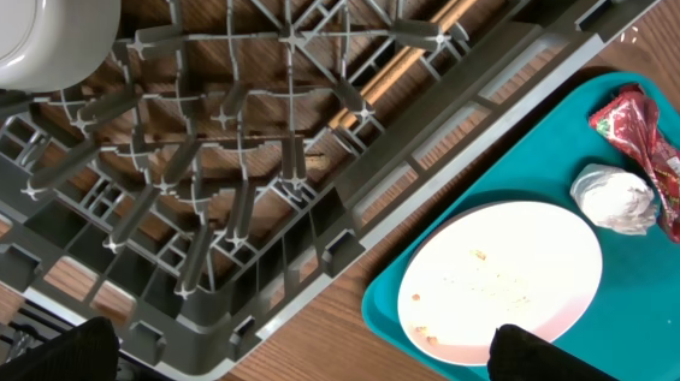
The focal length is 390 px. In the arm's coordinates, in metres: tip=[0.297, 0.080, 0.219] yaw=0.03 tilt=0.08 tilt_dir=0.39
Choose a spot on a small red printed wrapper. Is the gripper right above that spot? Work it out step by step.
Small red printed wrapper: at (624, 121)
Where the gripper would land: (284, 124)
Error right in the image ≈ 0.261 m
Error up in the image ≈ 0.005 m
Image right, in the arm's axes = (cos(yaw), sin(yaw)) = (cos(0.03), sin(0.03)) = (1.000, 0.030)
Image up, in the arm's axes = (-sin(yaw), cos(yaw)) = (-0.030, 1.000)
Move = error right × image right + error up × image up = 0.261 × (1.000, 0.030) + 0.005 × (-0.030, 1.000) = (0.261, 0.013) m
Target = tip + move = (0.297, 0.080) + (0.261, 0.013) = (0.558, 0.093) m
Distance to move = √(0.261² + 0.013²) = 0.261 m
Lined up (within 0.02 m)? 0.261 ≥ 0.02, so no
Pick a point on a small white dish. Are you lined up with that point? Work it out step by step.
Small white dish: at (503, 268)
Where the gripper would land: (284, 124)
Error right in the image ≈ 0.203 m
Error up in the image ≈ -0.135 m
Image right, in the arm's axes = (cos(yaw), sin(yaw)) = (cos(0.03), sin(0.03)) = (1.000, 0.030)
Image up, in the arm's axes = (-sin(yaw), cos(yaw)) = (-0.030, 1.000)
Move = error right × image right + error up × image up = 0.203 × (1.000, 0.030) + (-0.135) × (-0.030, 1.000) = (0.207, -0.129) m
Target = tip + move = (0.297, 0.080) + (0.207, -0.129) = (0.504, -0.049) m
Distance to move = √(0.207² + (-0.129)²) = 0.244 m
Lined up (within 0.02 m)? 0.244 ≥ 0.02, so no
